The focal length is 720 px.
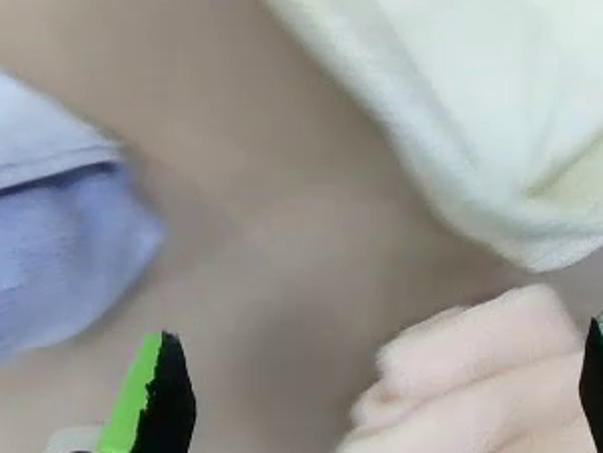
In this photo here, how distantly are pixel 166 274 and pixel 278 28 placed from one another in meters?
0.11

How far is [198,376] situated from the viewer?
29.7 cm

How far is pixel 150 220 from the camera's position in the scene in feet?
0.98

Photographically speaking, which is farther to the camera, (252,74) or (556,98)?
(252,74)

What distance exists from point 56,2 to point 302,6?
0.21 m

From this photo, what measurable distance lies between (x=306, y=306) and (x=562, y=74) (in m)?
0.13

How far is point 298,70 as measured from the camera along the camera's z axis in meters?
0.28

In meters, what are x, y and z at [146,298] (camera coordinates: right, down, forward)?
(-0.066, 0.031, 0.303)

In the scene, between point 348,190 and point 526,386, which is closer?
point 526,386

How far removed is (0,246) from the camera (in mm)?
210

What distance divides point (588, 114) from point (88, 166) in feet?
0.63

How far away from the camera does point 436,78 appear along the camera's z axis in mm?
264

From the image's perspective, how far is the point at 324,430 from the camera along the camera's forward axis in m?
0.28

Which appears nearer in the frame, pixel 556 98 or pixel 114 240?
pixel 556 98

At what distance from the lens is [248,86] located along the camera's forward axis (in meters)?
0.29

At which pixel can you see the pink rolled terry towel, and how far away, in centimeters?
(496, 440), 20.1 centimeters

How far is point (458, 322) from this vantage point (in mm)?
224

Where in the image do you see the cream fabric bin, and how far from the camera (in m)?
(392, 122), 0.142 m

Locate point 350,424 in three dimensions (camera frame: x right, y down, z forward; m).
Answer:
(0.018, 0.079, 0.280)
